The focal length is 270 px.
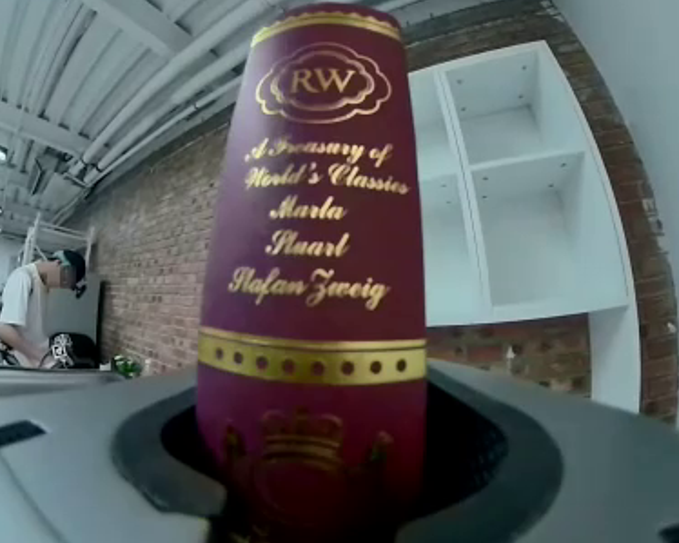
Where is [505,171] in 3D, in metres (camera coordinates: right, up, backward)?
(0.375, 0.214, -0.532)

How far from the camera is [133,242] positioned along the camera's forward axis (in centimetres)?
183.6

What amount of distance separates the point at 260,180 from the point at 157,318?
1.883 meters

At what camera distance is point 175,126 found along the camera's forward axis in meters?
1.714

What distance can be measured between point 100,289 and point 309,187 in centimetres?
298.6

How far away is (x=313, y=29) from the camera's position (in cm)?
6.3

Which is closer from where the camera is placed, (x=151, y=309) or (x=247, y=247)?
(x=247, y=247)

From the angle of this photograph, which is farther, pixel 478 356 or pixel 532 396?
pixel 478 356

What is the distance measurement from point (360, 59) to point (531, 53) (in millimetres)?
797

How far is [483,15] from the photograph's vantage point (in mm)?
800

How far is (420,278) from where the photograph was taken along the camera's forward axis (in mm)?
68

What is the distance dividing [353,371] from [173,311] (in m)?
1.715

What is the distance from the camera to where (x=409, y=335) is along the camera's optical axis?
0.064 metres

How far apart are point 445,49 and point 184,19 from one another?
156.0cm

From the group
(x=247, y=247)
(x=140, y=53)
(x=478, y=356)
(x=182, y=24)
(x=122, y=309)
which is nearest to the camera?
(x=247, y=247)

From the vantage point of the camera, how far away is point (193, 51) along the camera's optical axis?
39.93 inches

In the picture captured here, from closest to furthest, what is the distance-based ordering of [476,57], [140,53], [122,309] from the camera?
[476,57], [140,53], [122,309]

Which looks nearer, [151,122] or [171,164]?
[151,122]

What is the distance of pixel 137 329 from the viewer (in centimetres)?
166.4

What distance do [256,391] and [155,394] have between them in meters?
0.037

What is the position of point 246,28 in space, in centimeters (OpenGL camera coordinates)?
(-51.2, 127.9, -107.7)

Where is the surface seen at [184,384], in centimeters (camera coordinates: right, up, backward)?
(-4.5, -3.5, -7.4)

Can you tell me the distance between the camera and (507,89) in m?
0.616
